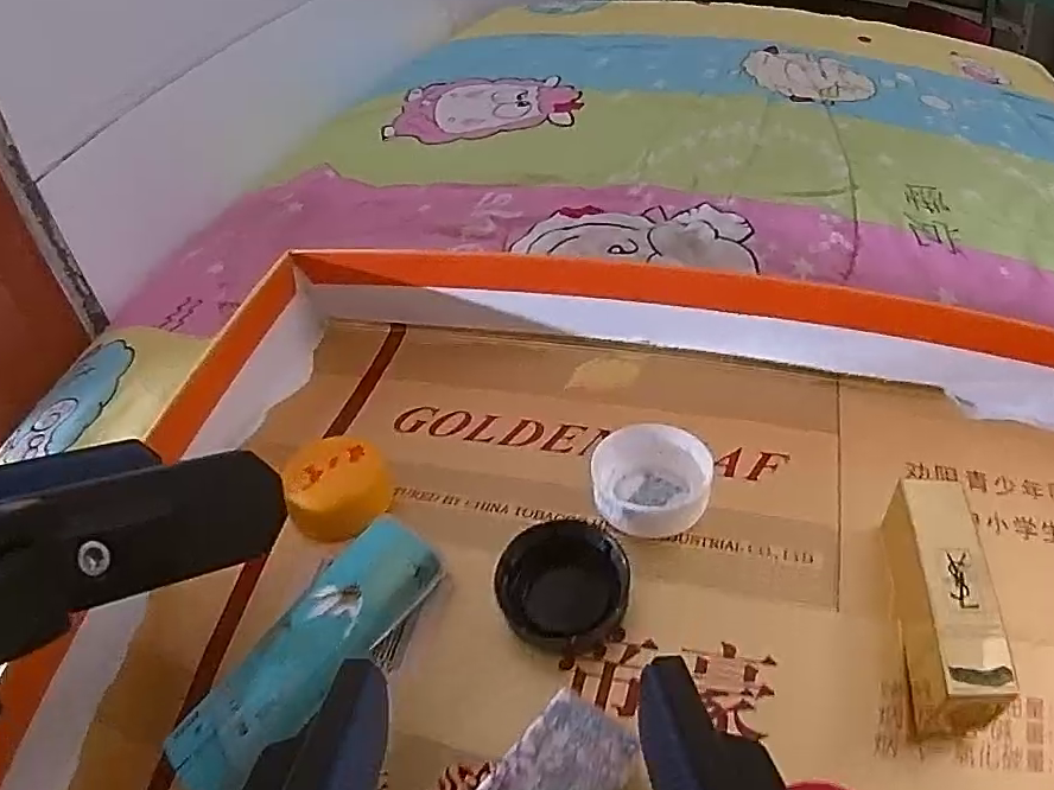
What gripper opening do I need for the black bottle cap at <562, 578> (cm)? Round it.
3 cm
